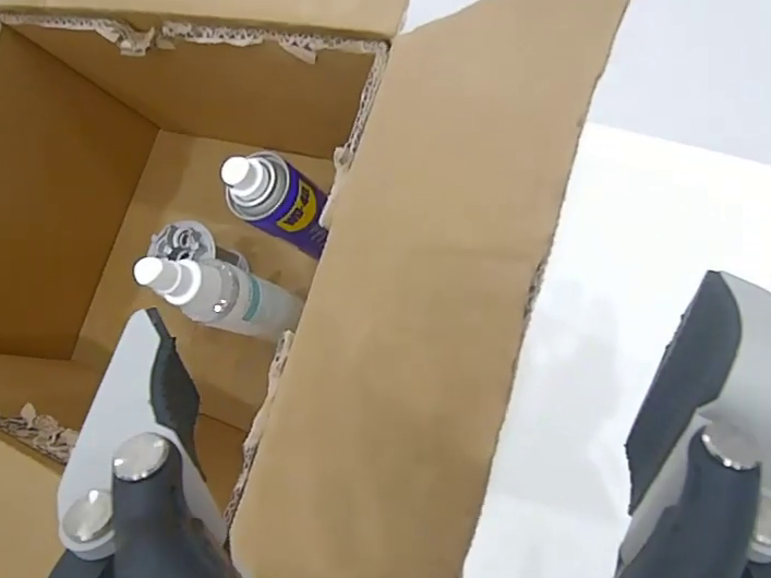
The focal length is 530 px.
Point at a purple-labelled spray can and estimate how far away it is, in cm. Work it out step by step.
Pixel: (276, 201)
Opposite edges: (260, 229), (294, 166)
Size in the image = √((294 - 260)² + (229 - 166)²) = 72 px
Physical size ≈ 4.2 cm
Distance = focal length · physical size / size in the image = 530 · 4.2 / 72 = 30.9 cm
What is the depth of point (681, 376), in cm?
8.6
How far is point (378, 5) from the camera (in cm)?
23.0
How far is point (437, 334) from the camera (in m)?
0.16
